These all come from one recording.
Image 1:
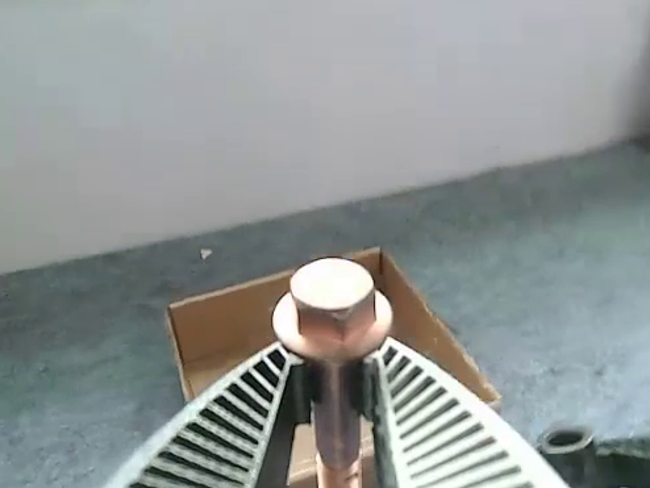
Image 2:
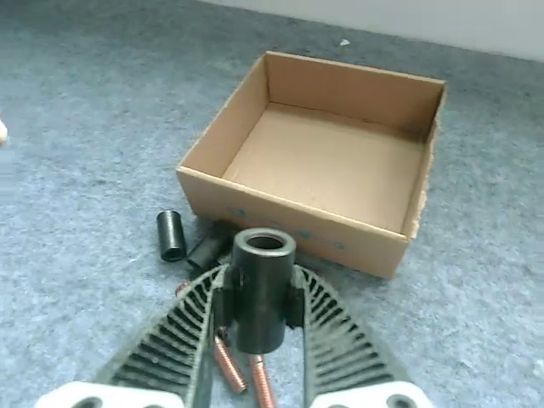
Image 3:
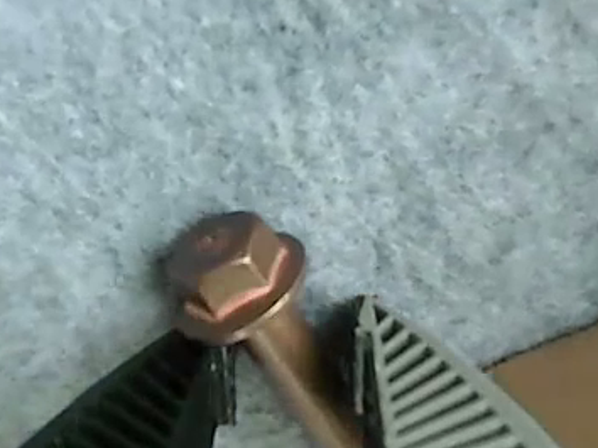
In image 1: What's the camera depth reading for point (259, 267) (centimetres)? Approx. 49.1 cm.
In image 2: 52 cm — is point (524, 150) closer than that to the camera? Yes.
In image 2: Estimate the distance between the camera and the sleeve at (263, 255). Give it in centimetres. Approx. 10.5 cm.
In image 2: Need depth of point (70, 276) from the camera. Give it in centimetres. Approx. 27.5 cm.
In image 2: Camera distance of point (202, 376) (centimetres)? Approx. 8.5 cm.
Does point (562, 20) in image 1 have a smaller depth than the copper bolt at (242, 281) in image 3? No.
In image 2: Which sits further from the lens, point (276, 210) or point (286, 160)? Point (286, 160).
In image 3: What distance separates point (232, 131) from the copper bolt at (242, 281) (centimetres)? Approx. 2.1 cm.
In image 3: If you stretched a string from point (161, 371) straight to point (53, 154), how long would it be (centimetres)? Approx. 3.4 cm.
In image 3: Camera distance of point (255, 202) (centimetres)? Approx. 10.8 cm.
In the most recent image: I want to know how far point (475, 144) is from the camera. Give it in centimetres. Approx. 10.7 cm.
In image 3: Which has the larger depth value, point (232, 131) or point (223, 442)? Point (223, 442).
